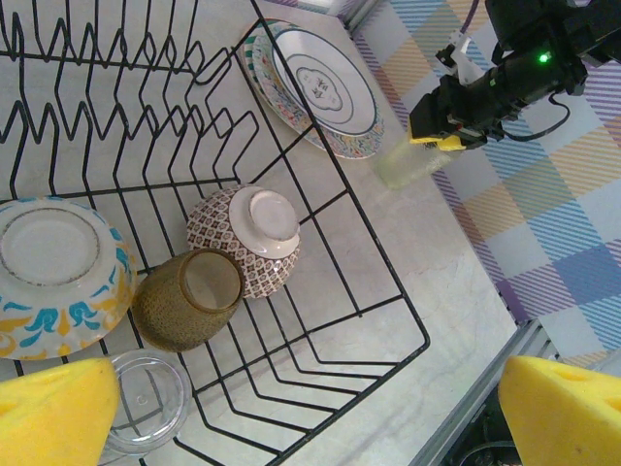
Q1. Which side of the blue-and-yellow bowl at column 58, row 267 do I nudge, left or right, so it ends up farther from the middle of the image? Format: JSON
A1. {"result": "right"}

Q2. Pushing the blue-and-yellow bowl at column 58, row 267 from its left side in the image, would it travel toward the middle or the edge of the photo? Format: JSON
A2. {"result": "the middle"}

